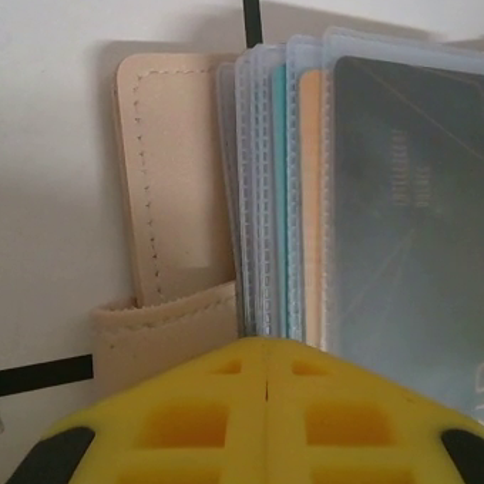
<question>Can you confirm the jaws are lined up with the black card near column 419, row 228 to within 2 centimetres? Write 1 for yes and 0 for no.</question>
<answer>0</answer>
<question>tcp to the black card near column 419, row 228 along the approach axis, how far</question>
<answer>I'd say 22 millimetres.</answer>
